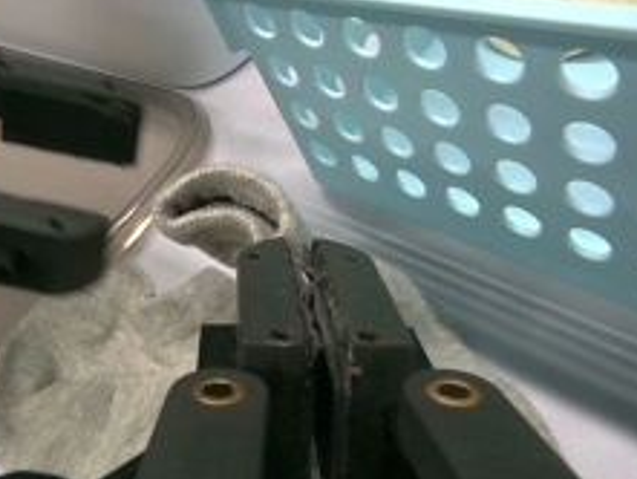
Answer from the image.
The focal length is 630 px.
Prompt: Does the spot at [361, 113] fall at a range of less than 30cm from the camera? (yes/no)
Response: yes

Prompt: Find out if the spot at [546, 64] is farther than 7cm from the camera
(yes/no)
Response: yes

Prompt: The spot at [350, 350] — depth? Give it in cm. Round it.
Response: Estimated at 8cm.

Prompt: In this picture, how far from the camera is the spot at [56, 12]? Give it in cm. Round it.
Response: Around 27cm.

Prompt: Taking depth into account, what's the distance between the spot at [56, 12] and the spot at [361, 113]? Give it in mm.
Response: Around 186mm, point to point.

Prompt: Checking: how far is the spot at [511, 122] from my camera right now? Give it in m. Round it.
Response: Estimated at 0.12m.

